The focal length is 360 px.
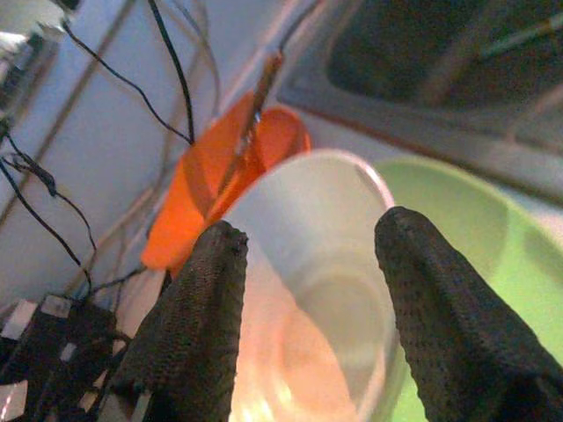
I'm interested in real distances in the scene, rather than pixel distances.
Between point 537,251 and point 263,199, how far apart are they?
0.13 meters

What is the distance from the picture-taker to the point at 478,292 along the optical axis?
0.06m

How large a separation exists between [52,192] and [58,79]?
0.14m

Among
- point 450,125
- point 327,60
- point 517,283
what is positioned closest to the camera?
point 517,283

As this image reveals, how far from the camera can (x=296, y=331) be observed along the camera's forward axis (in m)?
0.21

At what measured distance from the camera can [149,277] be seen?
515 millimetres

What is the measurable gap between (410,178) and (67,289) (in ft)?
1.79

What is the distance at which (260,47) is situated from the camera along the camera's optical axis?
509 mm

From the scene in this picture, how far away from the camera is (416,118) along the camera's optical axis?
25.9cm

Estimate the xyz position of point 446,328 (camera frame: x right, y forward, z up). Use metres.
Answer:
(0.029, 0.063, -0.020)

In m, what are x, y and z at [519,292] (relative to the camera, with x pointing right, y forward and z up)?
(0.099, 0.150, -0.032)

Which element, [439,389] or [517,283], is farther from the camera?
[517,283]

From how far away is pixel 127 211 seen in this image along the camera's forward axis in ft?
1.75

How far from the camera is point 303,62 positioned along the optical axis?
18.13 inches

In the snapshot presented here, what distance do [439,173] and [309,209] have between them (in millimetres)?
80

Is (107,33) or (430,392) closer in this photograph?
(430,392)

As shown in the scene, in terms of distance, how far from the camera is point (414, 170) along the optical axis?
0.22 meters
